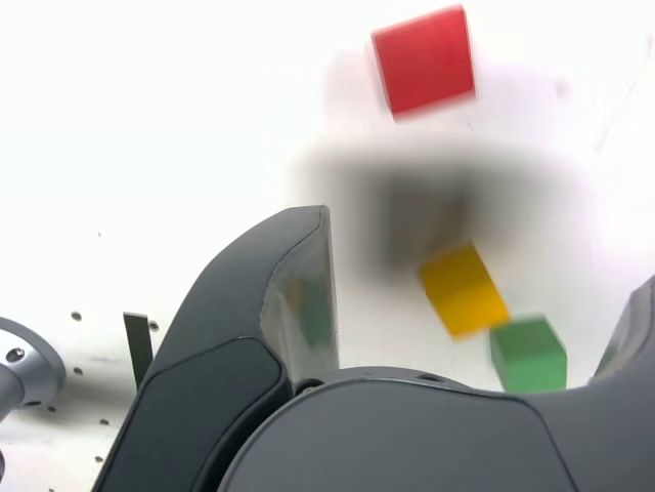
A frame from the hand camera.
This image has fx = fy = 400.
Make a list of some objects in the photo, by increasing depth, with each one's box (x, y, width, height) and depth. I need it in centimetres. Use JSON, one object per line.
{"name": "red cube", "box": [373, 7, 102, 110], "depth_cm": 18.2}
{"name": "yellow cube", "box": [421, 245, 89, 92], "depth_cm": 26.1}
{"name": "green cube", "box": [490, 317, 77, 76], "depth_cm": 27.2}

